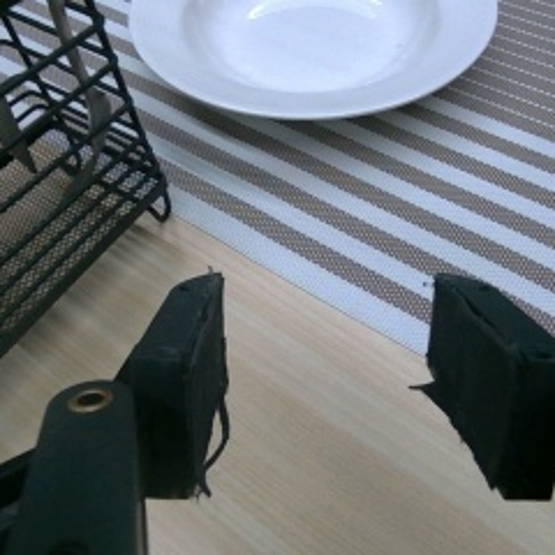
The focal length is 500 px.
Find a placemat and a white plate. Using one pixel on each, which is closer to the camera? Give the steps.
Placemat: pixel (502, 183), depth ≈ 25.5 cm
White plate: pixel (276, 58), depth ≈ 30.5 cm
Depths: 25.5 < 30.5
Closer to the camera: placemat
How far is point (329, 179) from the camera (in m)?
0.262
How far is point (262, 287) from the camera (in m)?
0.230
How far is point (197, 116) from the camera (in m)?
0.292
